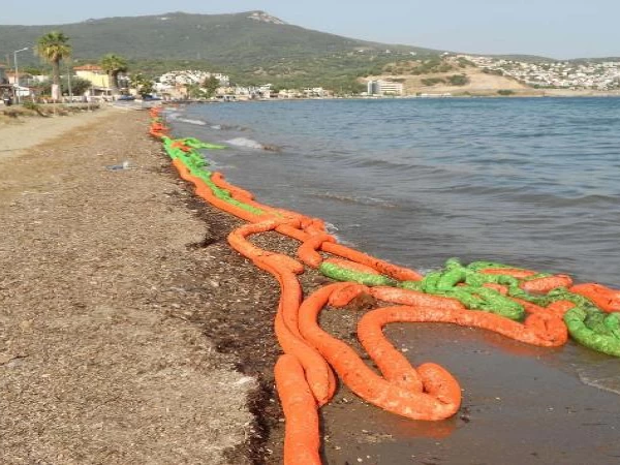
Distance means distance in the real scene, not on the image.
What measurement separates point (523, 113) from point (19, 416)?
73988mm

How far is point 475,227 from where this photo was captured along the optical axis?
1194cm

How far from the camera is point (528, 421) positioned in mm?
4898

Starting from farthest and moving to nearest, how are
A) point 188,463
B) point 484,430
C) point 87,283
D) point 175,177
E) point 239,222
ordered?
point 175,177 → point 239,222 → point 87,283 → point 484,430 → point 188,463

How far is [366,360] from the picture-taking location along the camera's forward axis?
19.0 feet

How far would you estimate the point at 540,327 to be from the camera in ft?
21.8

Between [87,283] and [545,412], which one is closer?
[545,412]

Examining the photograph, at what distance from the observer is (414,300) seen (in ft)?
23.9

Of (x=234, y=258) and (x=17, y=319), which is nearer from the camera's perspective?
(x=17, y=319)

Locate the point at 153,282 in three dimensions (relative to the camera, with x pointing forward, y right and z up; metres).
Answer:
(7.36, -1.81, -0.58)

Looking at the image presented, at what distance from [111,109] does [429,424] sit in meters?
69.2

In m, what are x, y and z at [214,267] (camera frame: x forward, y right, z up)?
(8.27, -1.24, -0.45)

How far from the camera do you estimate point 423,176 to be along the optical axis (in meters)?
19.6

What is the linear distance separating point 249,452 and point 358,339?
2.31 metres

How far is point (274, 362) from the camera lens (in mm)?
5597

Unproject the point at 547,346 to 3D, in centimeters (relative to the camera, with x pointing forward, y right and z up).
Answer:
(640, 236, -114)

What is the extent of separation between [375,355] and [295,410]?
1.36 m

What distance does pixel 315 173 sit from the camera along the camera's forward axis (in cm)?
2068

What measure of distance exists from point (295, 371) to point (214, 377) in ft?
2.14

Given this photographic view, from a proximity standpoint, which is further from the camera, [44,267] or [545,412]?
[44,267]

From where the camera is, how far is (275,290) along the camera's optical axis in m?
7.61

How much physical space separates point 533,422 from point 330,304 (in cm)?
276

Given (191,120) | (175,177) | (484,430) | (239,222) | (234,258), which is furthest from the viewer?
(191,120)
